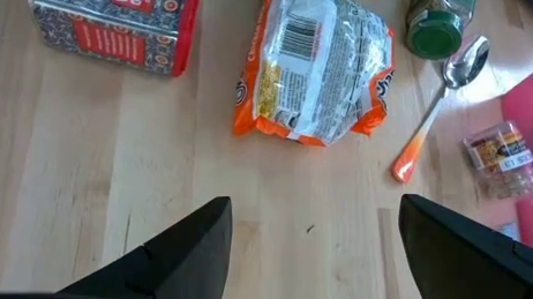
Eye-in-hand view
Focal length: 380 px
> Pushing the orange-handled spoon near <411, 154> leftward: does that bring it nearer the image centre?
Yes
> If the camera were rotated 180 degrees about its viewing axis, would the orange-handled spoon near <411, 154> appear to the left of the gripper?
Yes
